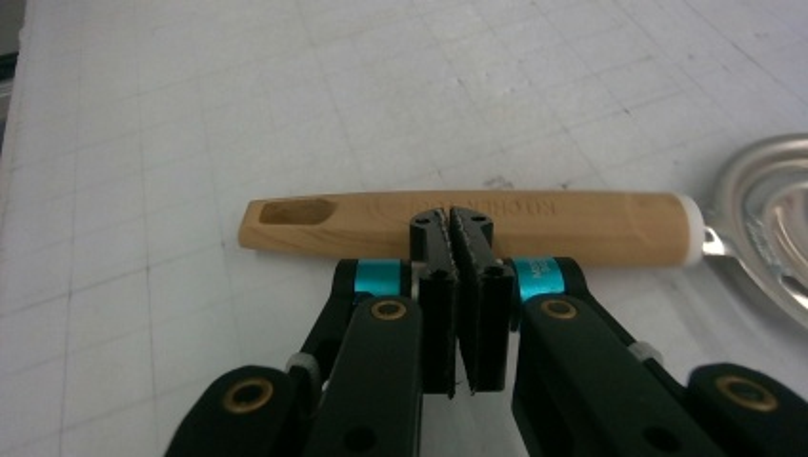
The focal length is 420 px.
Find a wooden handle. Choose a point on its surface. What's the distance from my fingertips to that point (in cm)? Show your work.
Where the fingertips would meet: pixel (436, 252), depth ≈ 11.2 cm
Wooden handle: pixel (616, 229), depth ≈ 10.5 cm
Forward = object depth - fingertip depth = 10.5 - 11.2 = -0.7 cm
Right of the fingertips ≈ 4.5 cm
Down from the fingertips ≈ -0.6 cm
Straight-line distance = √(forward² + right² + down²) = √((-0.7)² + 4.5² + (-0.6)²) = 4.6 cm
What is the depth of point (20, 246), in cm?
13.3
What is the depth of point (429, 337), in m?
0.076
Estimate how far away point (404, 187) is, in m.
0.134
